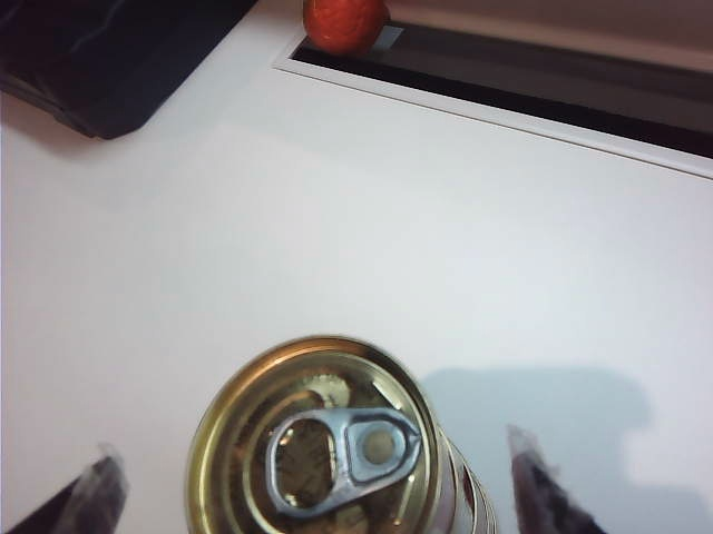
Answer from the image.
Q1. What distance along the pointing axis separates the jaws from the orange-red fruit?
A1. 0.403 metres

